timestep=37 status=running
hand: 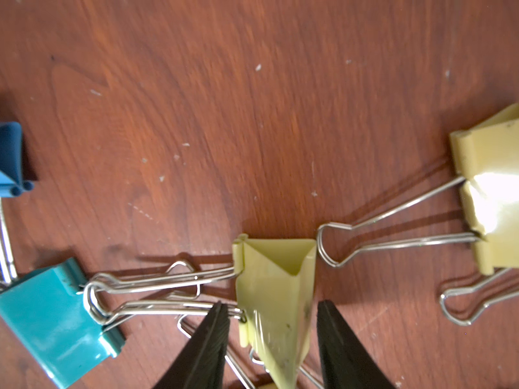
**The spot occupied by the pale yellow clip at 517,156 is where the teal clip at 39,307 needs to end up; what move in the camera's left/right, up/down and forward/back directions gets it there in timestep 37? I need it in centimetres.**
17.9 to the right, 5.8 up and 2.8 back

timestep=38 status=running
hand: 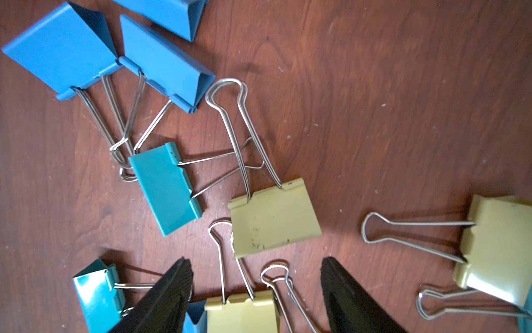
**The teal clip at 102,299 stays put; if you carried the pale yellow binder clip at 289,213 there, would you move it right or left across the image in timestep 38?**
left

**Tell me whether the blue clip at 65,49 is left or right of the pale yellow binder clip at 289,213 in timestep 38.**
left

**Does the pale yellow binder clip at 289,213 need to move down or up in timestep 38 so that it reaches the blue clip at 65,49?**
up

